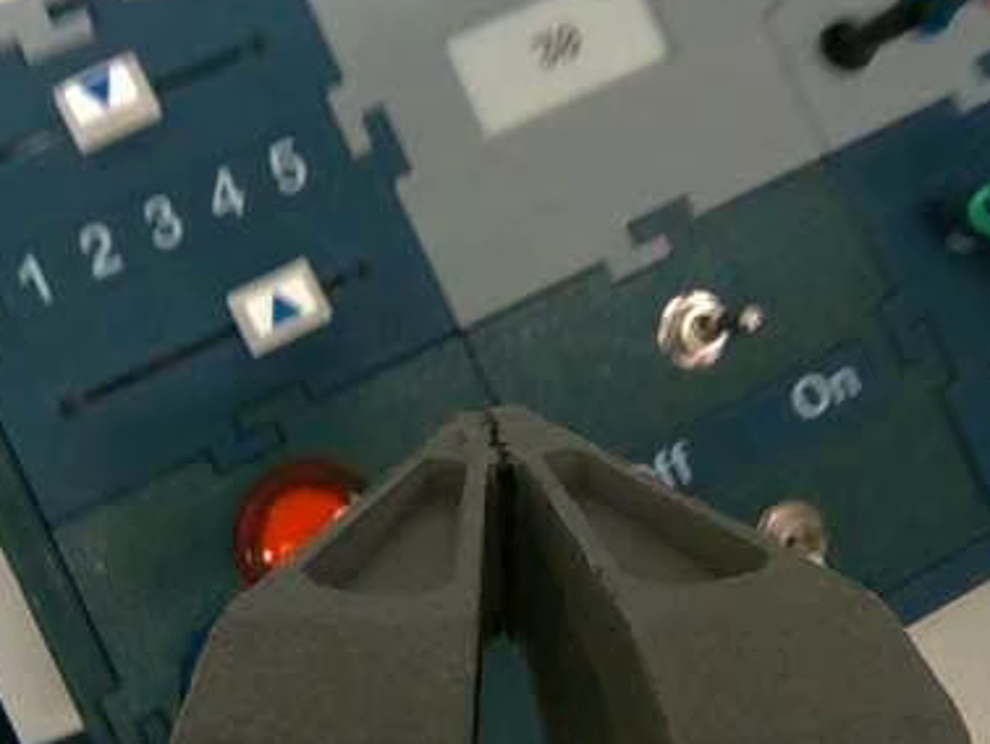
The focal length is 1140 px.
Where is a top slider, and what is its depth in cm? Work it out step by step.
Location: (108, 103)
Edges: (67, 123), (147, 83)
Size in pixels = √((147 − 67)² + (123 − 83)²) = 89 px
True size ≈ 1.8 cm
Distance = focal length × true size / size in pixels = 1140 × 1.8 / 89 = 23.1 cm
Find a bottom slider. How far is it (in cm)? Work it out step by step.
Location: (284, 310)
Edges: (237, 329), (321, 287)
Size in pixels = √((321 − 237)² + (329 − 287)²) = 94 px
True size ≈ 2.0 cm
Distance = focal length × true size / size in pixels = 1140 × 2.0 / 94 = 24.3 cm
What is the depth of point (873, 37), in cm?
26.9
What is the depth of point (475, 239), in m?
0.260
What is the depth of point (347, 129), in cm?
25.8
